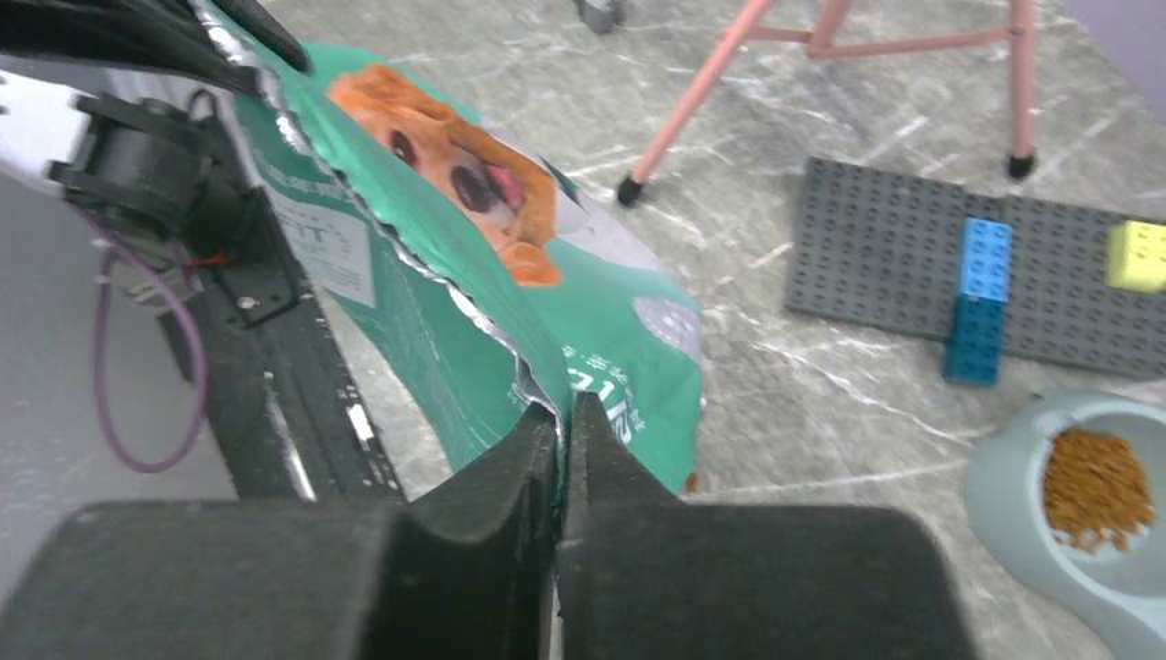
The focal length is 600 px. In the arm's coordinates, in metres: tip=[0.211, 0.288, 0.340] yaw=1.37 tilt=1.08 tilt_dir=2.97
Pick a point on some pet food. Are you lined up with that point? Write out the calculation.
Pet food: at (516, 303)
Going straight down, the gripper lands at: (612, 439)
Error right in the image: about -0.013 m
Error up in the image: about 0.023 m
Image right, in the arm's axes = (cos(yaw), sin(yaw)) = (cos(1.37), sin(1.37)) = (0.199, 0.980)
Image up, in the arm's axes = (-sin(yaw), cos(yaw)) = (-0.980, 0.199)
Move = error right * image right + error up * image up = -0.013 * (0.199, 0.980) + 0.023 * (-0.980, 0.199) = (-0.025, -0.008) m
New position = tip + move = (0.211, 0.288) + (-0.025, -0.008) = (0.186, 0.280) m
Distance to move = sqrt((-0.025)^2 + (-0.008)^2) = 0.026 m
Lined up (within 0.02 m)? 0.026 >= 0.02, so no
